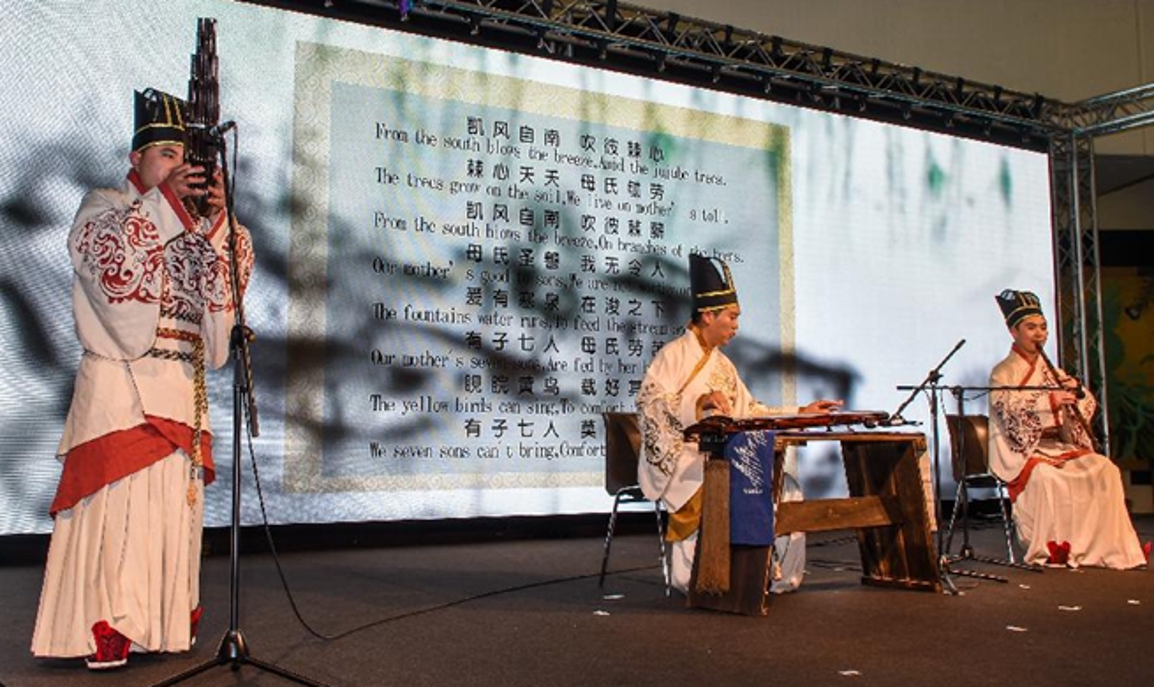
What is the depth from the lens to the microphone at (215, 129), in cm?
274.6
